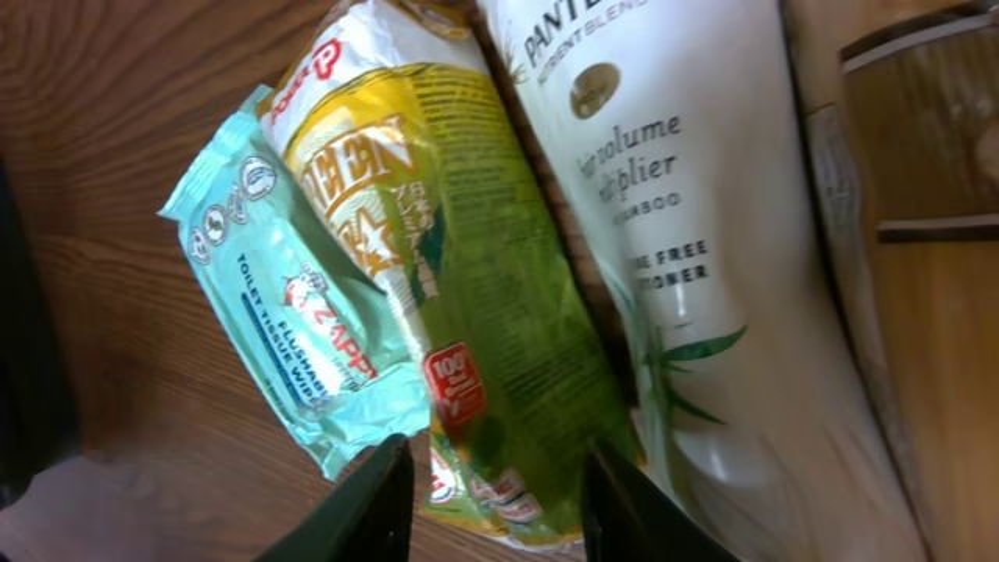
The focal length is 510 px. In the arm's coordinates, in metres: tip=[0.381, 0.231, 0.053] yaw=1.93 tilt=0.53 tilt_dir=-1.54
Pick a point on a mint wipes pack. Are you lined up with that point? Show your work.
Mint wipes pack: at (306, 359)
Where the gripper would land: (519, 437)
Gap right in the picture ≈ -0.092 m
Gap up in the picture ≈ -0.012 m (measured in the arm's xy plane; from this camera angle, the point appears above the landing spot)
Picture right, in the arm's axes = (cos(yaw), sin(yaw)) = (cos(1.93), sin(1.93)) = (-0.352, 0.936)
Picture up, in the arm's axes = (-sin(yaw), cos(yaw)) = (-0.936, -0.352)
Move = gap right × picture right + gap up × picture up = -0.092 × (-0.352, 0.936) + (-0.012) × (-0.936, -0.352) = (0.044, -0.082) m
New position = tip + move = (0.381, 0.231) + (0.044, -0.082) = (0.425, 0.149) m
Distance to move = √(0.044² + (-0.082)²) = 0.093 m
Lined up (within 0.02 m)? 0.093 ≥ 0.02, so no
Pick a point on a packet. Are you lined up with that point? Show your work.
Packet: at (391, 133)
Where the gripper would land: (519, 437)
Gap right in the picture ≈ -0.031 m
Gap up in the picture ≈ 0.061 m
Picture right, in the arm's axes = (cos(yaw), sin(yaw)) = (cos(1.93), sin(1.93)) = (-0.352, 0.936)
Picture up, in the arm's axes = (-sin(yaw), cos(yaw)) = (-0.936, -0.352)
Move = gap right × picture right + gap up × picture up = -0.031 × (-0.352, 0.936) + 0.061 × (-0.936, -0.352) = (-0.046, -0.050) m
New position = tip + move = (0.381, 0.231) + (-0.046, -0.050) = (0.335, 0.181) m
Distance to move = √((-0.046)² + (-0.050)²) = 0.068 m
Lined up (within 0.02 m)? 0.068 ≥ 0.02, so no
